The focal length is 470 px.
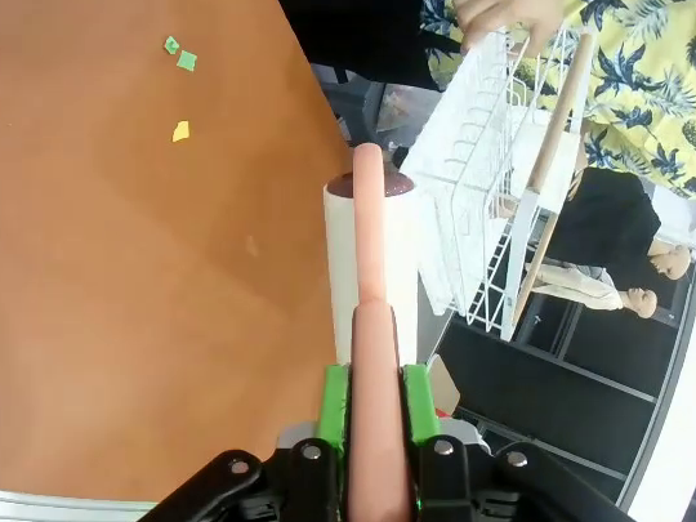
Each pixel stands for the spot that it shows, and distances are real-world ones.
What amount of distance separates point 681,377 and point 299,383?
4.624 meters

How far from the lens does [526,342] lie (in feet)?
14.518

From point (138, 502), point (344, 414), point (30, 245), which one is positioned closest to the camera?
point (344, 414)

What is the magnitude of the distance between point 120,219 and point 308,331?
43.1 cm

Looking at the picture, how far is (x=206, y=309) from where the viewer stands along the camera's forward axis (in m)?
0.541

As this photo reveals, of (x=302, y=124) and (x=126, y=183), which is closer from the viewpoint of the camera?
(x=126, y=183)

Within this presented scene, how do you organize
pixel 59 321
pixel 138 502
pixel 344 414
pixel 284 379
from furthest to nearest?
pixel 284 379, pixel 138 502, pixel 59 321, pixel 344 414

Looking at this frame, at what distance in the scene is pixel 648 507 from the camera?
11.238 feet

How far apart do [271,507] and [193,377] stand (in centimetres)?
49.6

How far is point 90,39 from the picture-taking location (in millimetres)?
303

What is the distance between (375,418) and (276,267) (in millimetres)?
526

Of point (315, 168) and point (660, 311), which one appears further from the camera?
point (660, 311)

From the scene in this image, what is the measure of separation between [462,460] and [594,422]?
15.623 feet

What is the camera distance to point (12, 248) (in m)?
0.306

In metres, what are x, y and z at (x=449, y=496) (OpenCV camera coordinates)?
(0.021, 0.050, 0.088)

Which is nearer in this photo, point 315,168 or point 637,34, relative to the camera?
point 637,34

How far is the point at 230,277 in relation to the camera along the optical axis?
1.837 ft

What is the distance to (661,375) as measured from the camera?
385.3cm

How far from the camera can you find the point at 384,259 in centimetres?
16.9

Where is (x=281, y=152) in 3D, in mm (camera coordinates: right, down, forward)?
(-82, -133, 560)

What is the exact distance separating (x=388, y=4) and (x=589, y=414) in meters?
4.480

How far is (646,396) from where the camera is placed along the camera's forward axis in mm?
3840

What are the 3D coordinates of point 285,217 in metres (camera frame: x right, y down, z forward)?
(-0.083, -0.058, 0.615)
